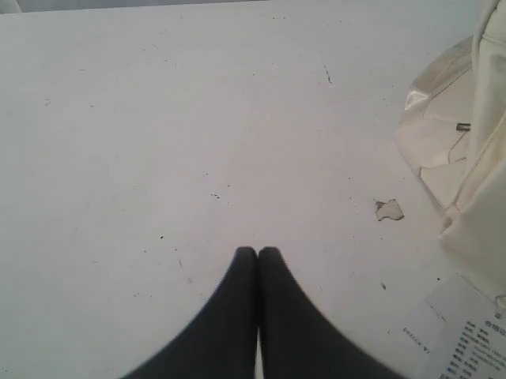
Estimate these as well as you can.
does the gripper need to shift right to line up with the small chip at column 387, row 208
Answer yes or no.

yes

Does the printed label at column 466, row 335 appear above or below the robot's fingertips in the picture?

In the picture, the printed label at column 466, row 335 is below the robot's fingertips.

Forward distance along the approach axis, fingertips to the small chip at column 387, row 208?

17.2 centimeters forward.

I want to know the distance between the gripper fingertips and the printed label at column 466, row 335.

Distance is 17.6 centimeters.

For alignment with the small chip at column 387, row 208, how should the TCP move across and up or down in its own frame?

Move the gripper 10.3 centimeters right and 6.1 centimeters down.

